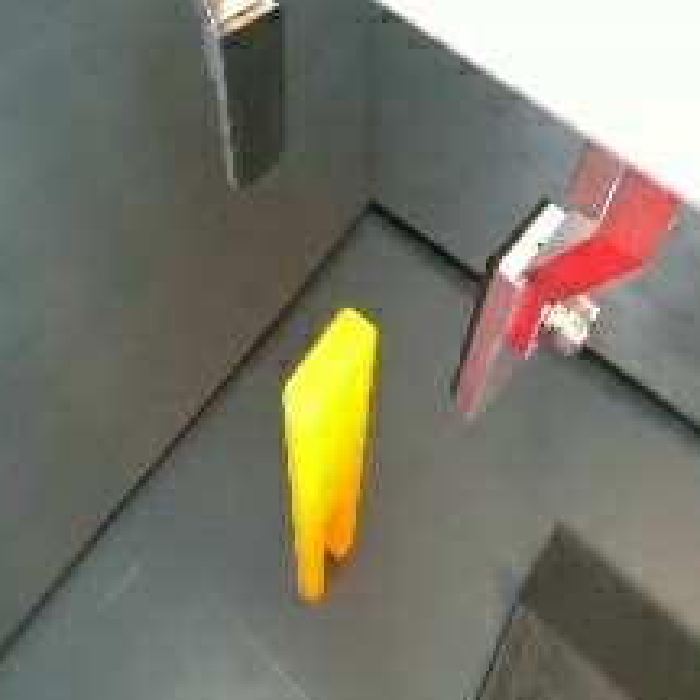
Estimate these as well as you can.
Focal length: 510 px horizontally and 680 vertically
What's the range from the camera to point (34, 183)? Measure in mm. 266 mm
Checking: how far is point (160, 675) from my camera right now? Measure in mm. 262 mm
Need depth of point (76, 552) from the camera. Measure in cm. 27.9 cm
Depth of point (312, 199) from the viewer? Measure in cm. 38.4 cm
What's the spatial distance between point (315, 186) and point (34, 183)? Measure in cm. 19.0 cm
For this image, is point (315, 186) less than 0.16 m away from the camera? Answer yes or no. No
